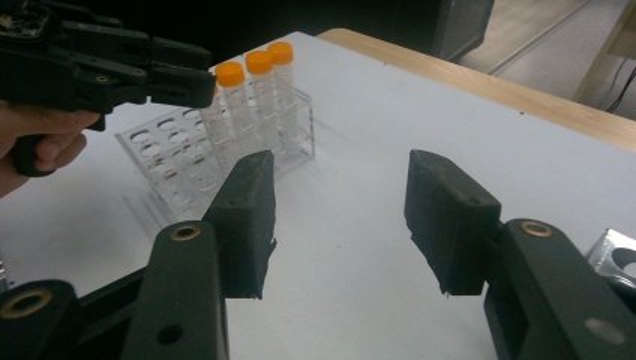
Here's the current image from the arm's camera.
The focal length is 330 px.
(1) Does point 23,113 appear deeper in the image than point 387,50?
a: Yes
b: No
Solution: b
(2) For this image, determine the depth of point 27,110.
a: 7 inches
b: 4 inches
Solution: a
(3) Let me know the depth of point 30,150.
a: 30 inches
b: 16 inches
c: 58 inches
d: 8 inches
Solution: d
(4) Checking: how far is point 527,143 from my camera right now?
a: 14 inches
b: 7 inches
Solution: a
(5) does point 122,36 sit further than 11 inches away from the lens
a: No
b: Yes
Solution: a
